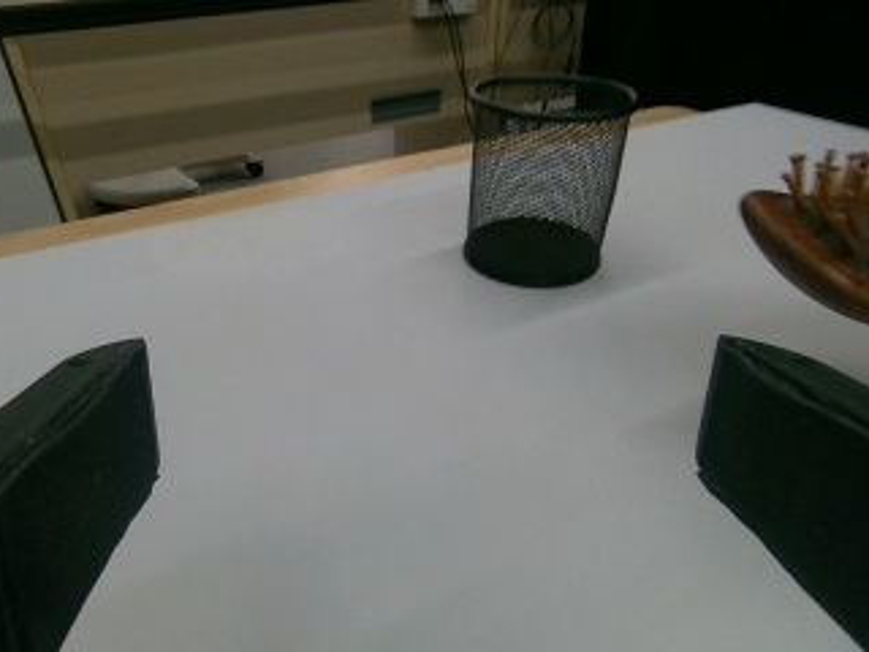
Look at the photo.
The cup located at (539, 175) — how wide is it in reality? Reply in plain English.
A gripper closing on the cup located at (539, 175) needs an opening of about 7.9 centimetres.

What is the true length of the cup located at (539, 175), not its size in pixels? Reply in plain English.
The object referred to as the cup located at (539, 175) is roughly 12.4 centimetres long.

